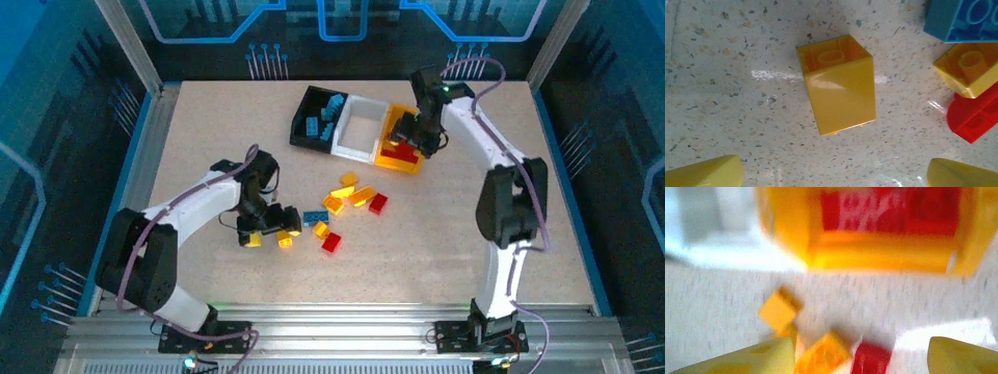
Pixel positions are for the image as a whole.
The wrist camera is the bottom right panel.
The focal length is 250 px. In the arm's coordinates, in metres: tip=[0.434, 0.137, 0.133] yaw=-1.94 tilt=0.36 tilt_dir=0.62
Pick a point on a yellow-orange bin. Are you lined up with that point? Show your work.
Yellow-orange bin: pixel (874, 258)
Spot straight below the gripper: (897, 276)
Gap right in the picture ≈ -0.015 m
Gap up in the picture ≈ 0.014 m
Picture right, in the arm's axes = (cos(yaw), sin(yaw)) = (cos(-1.94), sin(-1.94)) = (-0.361, -0.933)
Picture up, in the arm's axes = (-sin(yaw), cos(yaw)) = (0.933, -0.361)
Move = gap right × picture right + gap up × picture up = -0.015 × (-0.361, -0.933) + 0.014 × (0.933, -0.361) = (0.018, 0.009) m
Target = tip + move = (0.434, 0.137) + (0.018, 0.009) = (0.452, 0.146) m
Distance to move = √(0.018² + 0.009²) = 0.02012 m
Lined up (within 0.02 m)? 0.02012 ≥ 0.02, so no
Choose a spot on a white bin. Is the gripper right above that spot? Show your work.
White bin: pixel (723, 250)
Spot straight below the gripper: (897, 276)
Gap right in the picture ≈ -0.142 m
Gap up in the picture ≈ 0.013 m
Picture right, in the arm's axes = (cos(yaw), sin(yaw)) = (cos(-1.94), sin(-1.94)) = (-0.361, -0.933)
Picture up, in the arm's axes = (-sin(yaw), cos(yaw)) = (0.933, -0.361)
Move = gap right × picture right + gap up × picture up = -0.142 × (-0.361, -0.933) + 0.013 × (0.933, -0.361) = (0.063, 0.128) m
Target = tip + move = (0.434, 0.137) + (0.063, 0.128) = (0.497, 0.265) m
Distance to move = √(0.063² + 0.128²) = 0.143 m
Lined up (within 0.02 m)? 0.143 ≥ 0.02, so no
